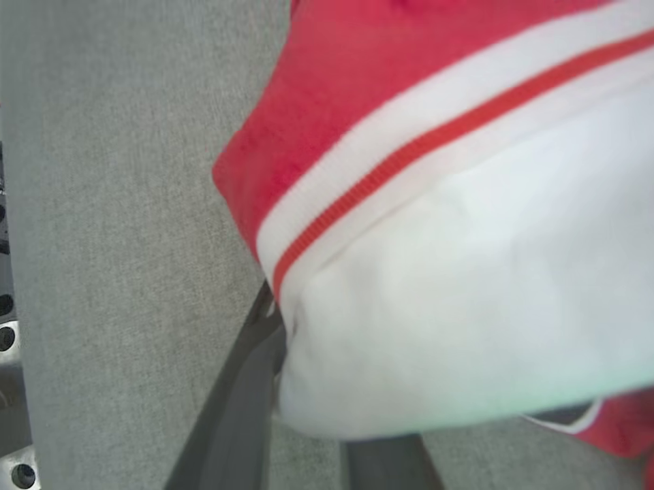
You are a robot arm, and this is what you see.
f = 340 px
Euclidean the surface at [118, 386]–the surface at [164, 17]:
16.4 cm
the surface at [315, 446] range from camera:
10.8 cm
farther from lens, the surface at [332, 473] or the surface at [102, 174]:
the surface at [102, 174]
